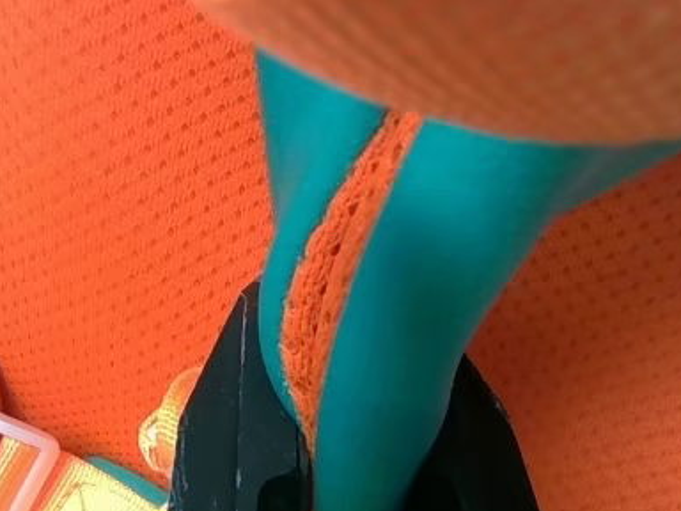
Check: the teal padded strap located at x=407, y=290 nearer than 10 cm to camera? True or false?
True
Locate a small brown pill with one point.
Not found
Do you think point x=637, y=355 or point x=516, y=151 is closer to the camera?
Point x=516, y=151
